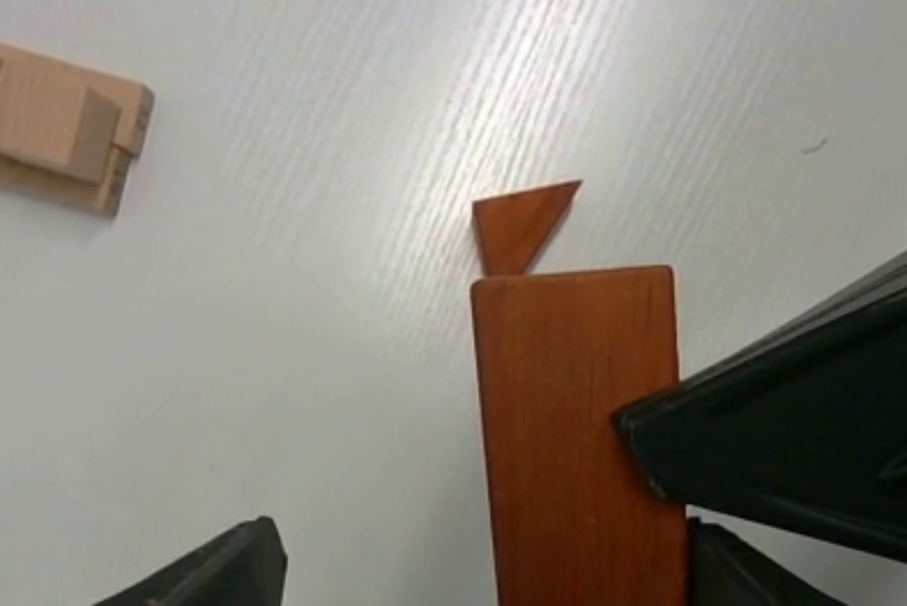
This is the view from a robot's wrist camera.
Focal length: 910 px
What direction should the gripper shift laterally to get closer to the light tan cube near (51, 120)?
left
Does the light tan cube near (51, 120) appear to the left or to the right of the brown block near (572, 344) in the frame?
left
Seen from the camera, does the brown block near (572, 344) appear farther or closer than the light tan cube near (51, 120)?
closer
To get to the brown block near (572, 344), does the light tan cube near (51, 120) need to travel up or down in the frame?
down
